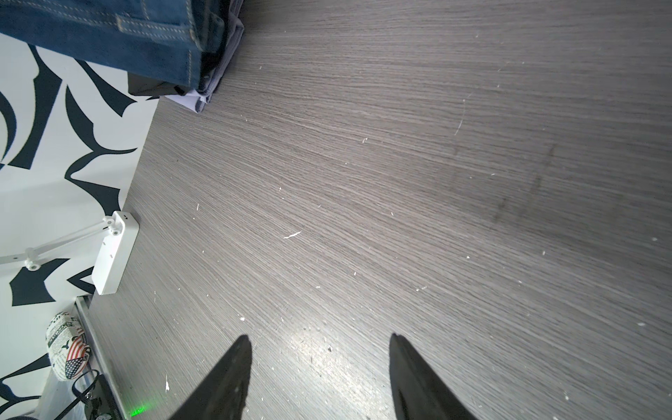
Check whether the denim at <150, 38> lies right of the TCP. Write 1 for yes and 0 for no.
0
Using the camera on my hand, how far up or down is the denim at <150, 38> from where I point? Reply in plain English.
In the tool frame, the up-or-down offset from the tool line to the denim at <150, 38> is 13.7 cm up.
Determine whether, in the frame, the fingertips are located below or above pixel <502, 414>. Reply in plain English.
In the frame, the fingertips are above pixel <502, 414>.
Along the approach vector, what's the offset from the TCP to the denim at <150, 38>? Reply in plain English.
Projected onto the approach axis, the distance from the fingertips to the denim at <150, 38> comes to 28.6 cm.
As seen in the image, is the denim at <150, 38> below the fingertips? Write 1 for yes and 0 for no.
0.
